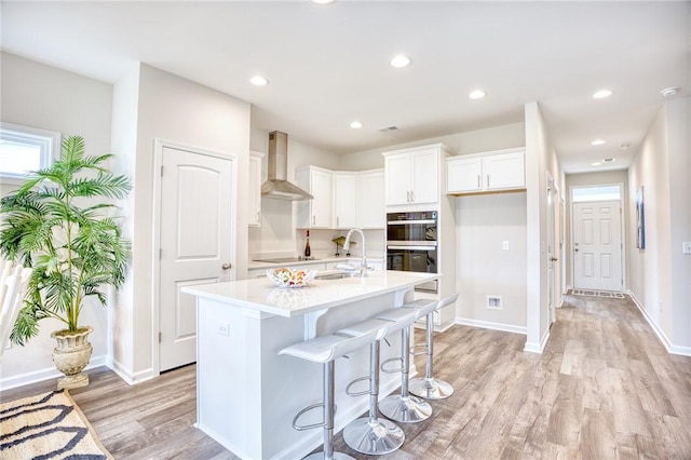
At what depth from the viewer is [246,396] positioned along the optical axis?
1842 millimetres

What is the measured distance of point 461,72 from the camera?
302 cm

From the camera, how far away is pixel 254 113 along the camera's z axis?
407 cm

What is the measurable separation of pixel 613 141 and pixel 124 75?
6.34 metres

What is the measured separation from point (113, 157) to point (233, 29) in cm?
164

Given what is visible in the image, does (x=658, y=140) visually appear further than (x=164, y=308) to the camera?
Yes

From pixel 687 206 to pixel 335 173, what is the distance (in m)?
4.17

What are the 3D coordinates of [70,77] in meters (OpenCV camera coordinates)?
(-2.40, -1.34, 3.02)

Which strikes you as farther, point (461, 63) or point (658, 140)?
point (658, 140)

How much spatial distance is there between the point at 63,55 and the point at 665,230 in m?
5.99

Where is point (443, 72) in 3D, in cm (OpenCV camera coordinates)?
(86, -138, 302)

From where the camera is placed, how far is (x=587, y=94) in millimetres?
3449

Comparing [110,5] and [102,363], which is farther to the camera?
[102,363]

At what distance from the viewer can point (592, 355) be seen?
3.55m

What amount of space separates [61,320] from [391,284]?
2.62 meters

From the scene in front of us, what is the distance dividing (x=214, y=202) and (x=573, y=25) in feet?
10.5

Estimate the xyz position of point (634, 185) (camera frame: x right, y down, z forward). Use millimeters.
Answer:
(5022, -779, 6004)

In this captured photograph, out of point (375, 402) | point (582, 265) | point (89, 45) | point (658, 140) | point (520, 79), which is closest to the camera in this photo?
point (375, 402)

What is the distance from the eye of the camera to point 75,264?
8.94 feet

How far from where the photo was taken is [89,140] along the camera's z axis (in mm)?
3102

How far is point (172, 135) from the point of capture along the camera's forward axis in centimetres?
306

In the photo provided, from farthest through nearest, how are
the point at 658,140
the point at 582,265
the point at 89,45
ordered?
the point at 582,265
the point at 658,140
the point at 89,45

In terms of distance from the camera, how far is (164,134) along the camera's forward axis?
3010 millimetres
